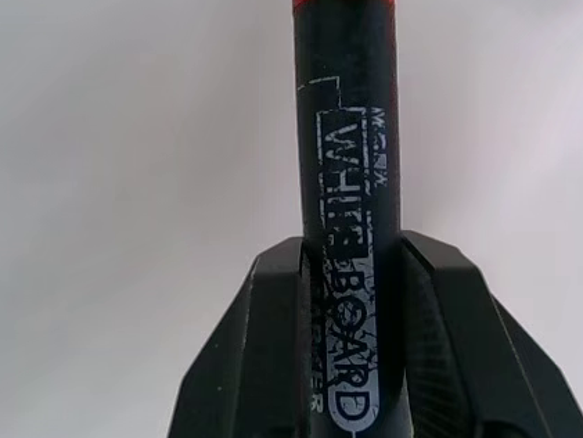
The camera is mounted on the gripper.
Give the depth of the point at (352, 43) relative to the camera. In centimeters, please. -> I'd estimate 8.2 cm.
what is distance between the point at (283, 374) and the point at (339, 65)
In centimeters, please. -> Looks like 4.6 cm.
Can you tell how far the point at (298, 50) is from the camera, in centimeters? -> I'd say 8.7 cm.
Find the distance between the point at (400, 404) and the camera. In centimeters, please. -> Its depth is about 8.9 cm.
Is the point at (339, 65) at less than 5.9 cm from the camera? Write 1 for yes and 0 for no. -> 0
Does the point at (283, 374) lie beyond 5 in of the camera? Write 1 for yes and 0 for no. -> 0
